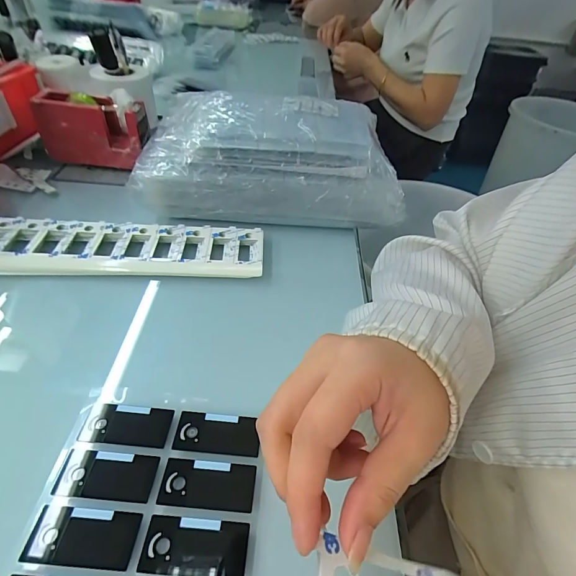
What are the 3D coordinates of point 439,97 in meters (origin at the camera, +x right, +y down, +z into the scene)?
(0.377, -0.473, 0.862)

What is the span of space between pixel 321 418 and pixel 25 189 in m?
0.478

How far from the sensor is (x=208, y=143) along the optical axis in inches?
14.21

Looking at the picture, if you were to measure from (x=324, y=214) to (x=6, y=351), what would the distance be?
118.8cm

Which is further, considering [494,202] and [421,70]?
[421,70]

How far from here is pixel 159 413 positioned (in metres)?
0.254

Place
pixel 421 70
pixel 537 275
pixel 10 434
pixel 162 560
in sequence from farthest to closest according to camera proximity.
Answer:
pixel 10 434 > pixel 421 70 > pixel 537 275 > pixel 162 560

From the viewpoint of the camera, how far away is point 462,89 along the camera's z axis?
2.848 ft

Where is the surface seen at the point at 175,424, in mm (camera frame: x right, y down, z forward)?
(-81, 99, 250)

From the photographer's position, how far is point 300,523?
14.1 cm

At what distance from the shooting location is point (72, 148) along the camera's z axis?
46.4 cm

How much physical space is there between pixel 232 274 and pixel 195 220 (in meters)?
0.105

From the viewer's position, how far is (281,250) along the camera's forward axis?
42.9 cm

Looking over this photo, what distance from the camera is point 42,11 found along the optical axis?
978 mm

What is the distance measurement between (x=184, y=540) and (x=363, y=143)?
1.276 ft

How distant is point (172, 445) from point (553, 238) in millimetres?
302

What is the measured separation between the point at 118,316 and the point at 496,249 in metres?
0.978

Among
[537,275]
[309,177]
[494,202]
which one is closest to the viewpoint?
[537,275]

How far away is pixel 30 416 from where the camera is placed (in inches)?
40.01

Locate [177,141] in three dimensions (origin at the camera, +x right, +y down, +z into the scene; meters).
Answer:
(-0.117, -0.155, 0.369)

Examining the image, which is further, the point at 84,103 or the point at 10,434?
the point at 10,434

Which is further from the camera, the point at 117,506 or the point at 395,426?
the point at 117,506

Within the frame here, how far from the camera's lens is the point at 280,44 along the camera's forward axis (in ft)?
3.698
